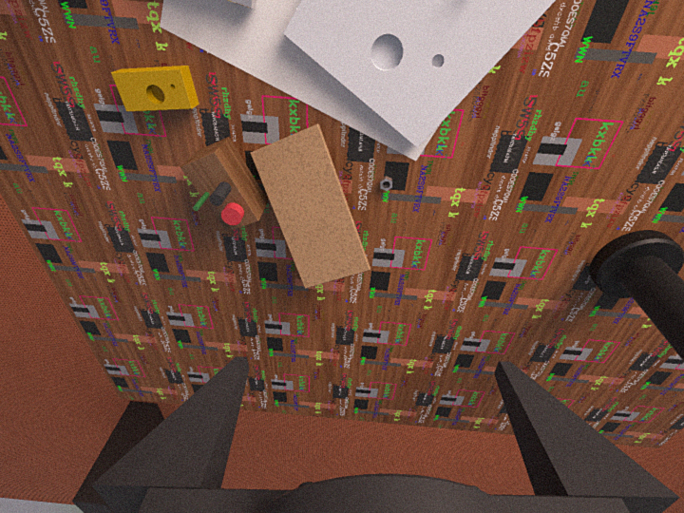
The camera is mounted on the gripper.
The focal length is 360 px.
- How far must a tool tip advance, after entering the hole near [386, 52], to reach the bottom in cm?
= 0.7
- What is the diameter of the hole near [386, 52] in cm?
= 2.8
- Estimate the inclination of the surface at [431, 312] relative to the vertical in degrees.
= 90
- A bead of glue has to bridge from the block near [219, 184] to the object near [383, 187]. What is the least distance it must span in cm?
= 13.2
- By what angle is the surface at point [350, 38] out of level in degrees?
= 0
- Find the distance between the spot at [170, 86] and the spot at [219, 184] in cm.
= 9.7
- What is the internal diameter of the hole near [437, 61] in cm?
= 1.1
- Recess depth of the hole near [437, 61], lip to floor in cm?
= 0.5
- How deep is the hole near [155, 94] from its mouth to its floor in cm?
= 1.0
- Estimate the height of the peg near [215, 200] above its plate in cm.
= 2.7
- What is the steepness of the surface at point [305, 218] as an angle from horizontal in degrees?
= 21
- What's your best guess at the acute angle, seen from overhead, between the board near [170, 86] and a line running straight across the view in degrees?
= 3
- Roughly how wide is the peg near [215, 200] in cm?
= 1.3
